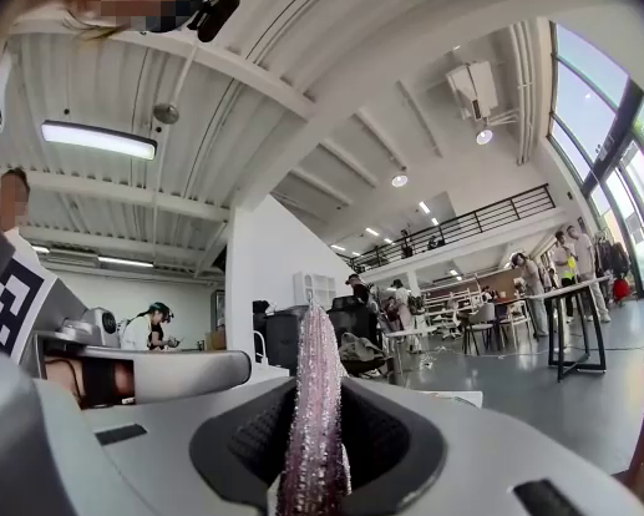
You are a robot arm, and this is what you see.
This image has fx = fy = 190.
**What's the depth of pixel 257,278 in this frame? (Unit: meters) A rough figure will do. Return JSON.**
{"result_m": 2.91}

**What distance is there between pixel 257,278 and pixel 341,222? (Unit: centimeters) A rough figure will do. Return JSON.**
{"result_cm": 602}

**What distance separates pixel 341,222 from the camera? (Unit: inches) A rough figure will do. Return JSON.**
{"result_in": 326}

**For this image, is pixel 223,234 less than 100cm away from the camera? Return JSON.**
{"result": false}

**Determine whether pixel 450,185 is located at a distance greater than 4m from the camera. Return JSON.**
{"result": true}

